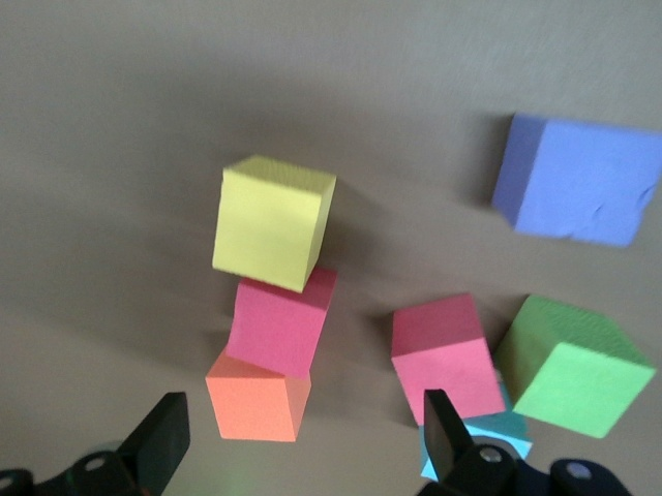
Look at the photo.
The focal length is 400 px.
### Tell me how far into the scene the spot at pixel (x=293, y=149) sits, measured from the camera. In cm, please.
about 27.4 centimetres

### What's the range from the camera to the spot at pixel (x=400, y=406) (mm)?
about 342 millimetres

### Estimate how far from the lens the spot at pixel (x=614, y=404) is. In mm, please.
about 244 millimetres

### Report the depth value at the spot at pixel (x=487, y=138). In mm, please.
about 253 millimetres

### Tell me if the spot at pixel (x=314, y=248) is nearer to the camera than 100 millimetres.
no

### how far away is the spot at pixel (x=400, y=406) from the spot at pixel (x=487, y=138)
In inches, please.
about 8.9 inches

